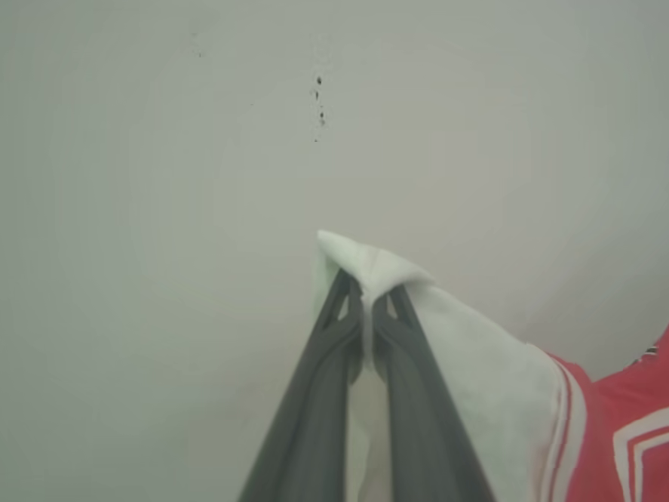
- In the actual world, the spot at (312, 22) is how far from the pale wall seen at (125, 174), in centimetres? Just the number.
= 23.6
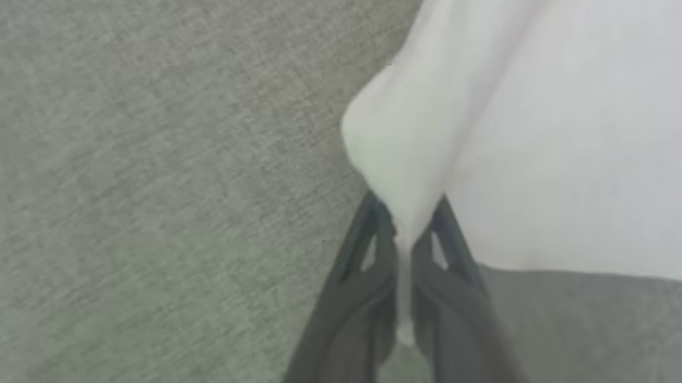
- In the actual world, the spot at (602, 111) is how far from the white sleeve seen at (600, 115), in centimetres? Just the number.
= 0.1
